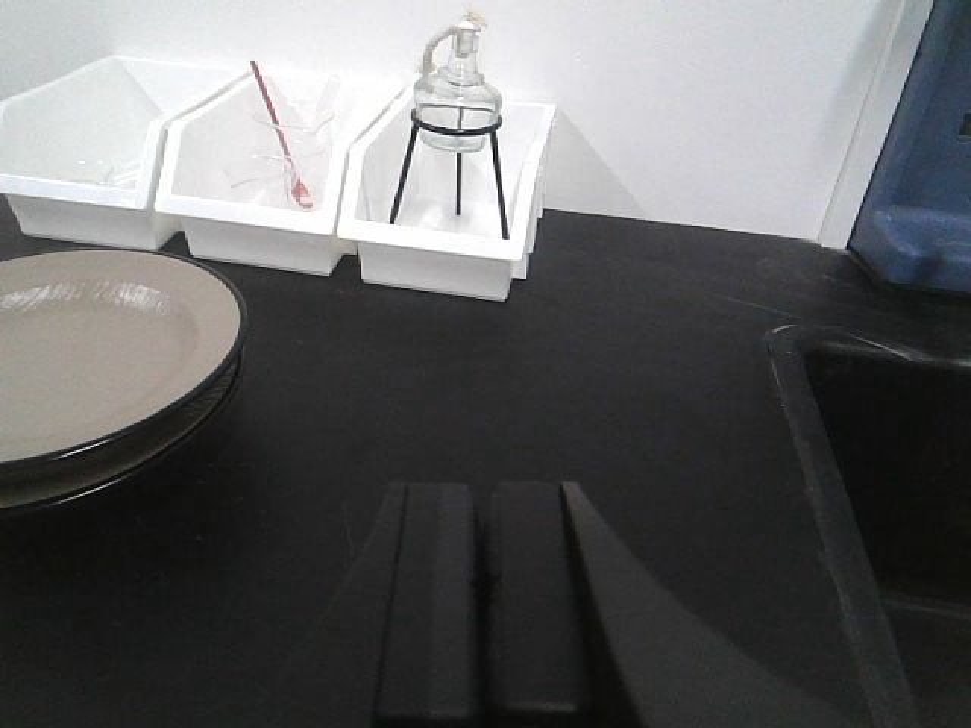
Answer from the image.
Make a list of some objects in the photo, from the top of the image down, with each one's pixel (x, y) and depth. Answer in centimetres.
- glass dispenser: [454, 97]; 63.4 cm
- white plastic bin: [81, 152]; 74.6 cm
- red stirring stick: [299, 191]; 76.0 cm
- blue plastic container: [914, 225]; 71.5 cm
- white plastic bin: [266, 229]; 64.3 cm
- white plastic bin: [430, 247]; 60.7 cm
- beige plate: [96, 346]; 47.9 cm
- black sink: [882, 429]; 64.8 cm
- beige plate: [49, 481]; 36.9 cm

